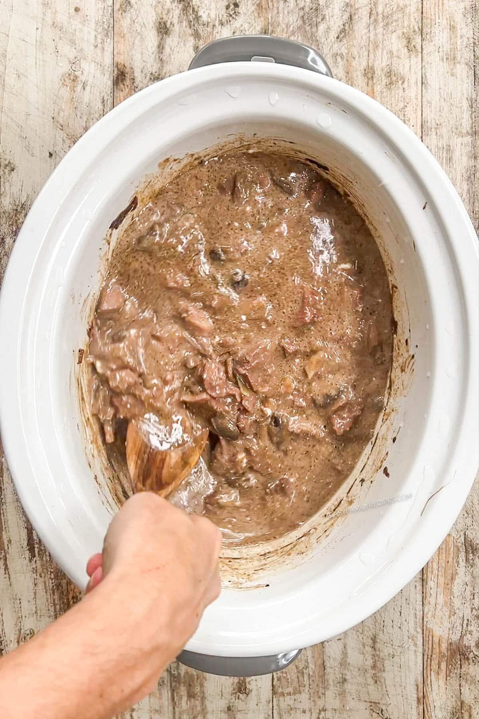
By my estimate, the wooden spoon is 49.8 centimetres from the camera.
Out of the point at (339, 123) and the point at (468, 93), the one further from the camera is the point at (468, 93).
The distance between the lens and the point at (218, 271) is 51.0 centimetres.
The distance between the lens and the point at (360, 374) is 52.0 centimetres.
In the real scene, the wooden spoon at (162, 452) and the point at (468, 93) are separated by 31.8 centimetres, point to point.
